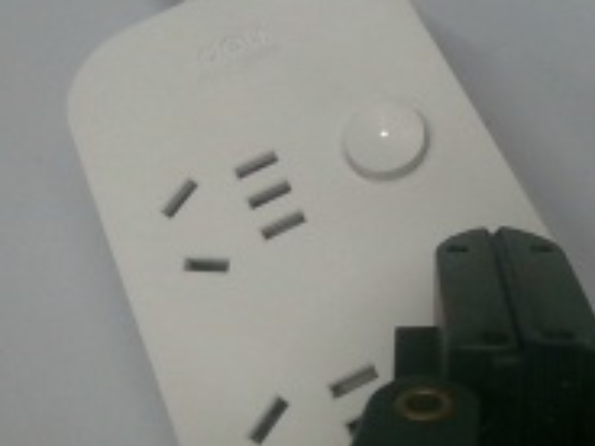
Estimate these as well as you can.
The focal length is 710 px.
[INFO] extra depth of point (x=21, y=192) over the round button located at (x=383, y=140): 51 mm
[INFO] point (x=253, y=412) depth: 108 mm
[INFO] point (x=583, y=424) depth value: 63 mm
[INFO] Euclidean distance the round button located at (x=383, y=140) to point (x=583, y=424): 67 mm
